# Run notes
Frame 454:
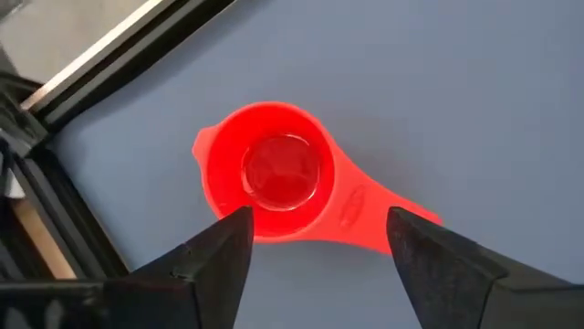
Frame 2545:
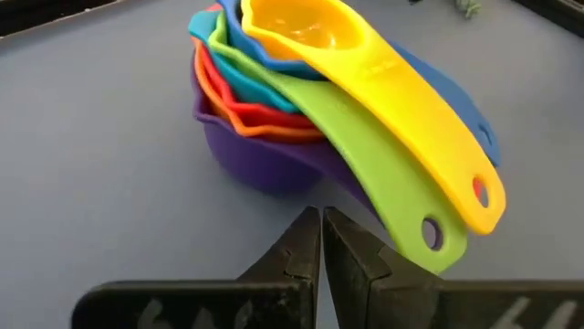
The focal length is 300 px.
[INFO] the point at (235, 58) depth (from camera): 10.6 centimeters.
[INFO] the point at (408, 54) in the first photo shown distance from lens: 20.1 centimeters.
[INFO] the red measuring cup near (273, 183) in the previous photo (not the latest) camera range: 18.9 centimeters.
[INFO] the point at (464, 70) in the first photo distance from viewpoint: 19.6 centimeters.
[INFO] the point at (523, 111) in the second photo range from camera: 22.9 centimeters.
